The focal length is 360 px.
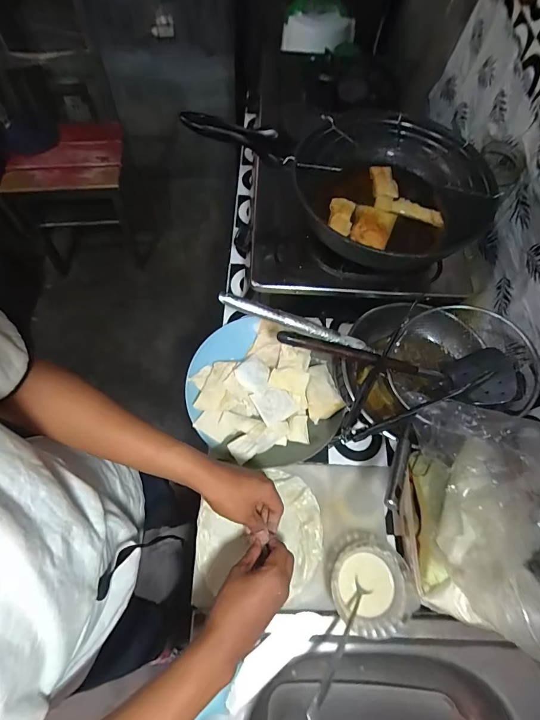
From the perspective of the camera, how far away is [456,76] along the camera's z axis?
935 millimetres

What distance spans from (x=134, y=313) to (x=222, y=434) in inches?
51.87

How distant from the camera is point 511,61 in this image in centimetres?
70.8

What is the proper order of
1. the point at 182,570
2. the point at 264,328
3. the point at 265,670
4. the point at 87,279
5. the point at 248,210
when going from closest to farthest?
the point at 265,670 → the point at 264,328 → the point at 248,210 → the point at 182,570 → the point at 87,279

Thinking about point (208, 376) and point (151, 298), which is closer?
point (208, 376)

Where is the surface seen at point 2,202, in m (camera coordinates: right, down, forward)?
(-0.964, -0.567, 1.298)

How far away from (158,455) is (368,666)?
19.71 inches

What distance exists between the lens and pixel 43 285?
5.046ft

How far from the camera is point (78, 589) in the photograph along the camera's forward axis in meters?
0.305

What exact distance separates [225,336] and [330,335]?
196 millimetres

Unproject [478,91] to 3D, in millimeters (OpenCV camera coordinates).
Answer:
(486, -625, 840)

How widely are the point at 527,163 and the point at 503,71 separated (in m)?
0.284

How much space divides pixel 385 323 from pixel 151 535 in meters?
1.133

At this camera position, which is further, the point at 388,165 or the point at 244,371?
the point at 388,165

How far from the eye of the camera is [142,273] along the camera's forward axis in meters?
1.744

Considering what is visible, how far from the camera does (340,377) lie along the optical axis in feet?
2.075

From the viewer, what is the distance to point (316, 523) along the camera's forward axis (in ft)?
1.797

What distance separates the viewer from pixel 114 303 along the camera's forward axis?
1684mm

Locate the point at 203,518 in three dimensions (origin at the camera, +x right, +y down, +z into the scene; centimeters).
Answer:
(-10.0, 23.9, 54.2)

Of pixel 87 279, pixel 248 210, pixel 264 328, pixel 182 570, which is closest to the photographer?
pixel 264 328

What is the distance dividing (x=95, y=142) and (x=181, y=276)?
62.7 centimetres

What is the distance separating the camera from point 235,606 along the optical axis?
388mm

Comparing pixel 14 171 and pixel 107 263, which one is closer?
pixel 14 171
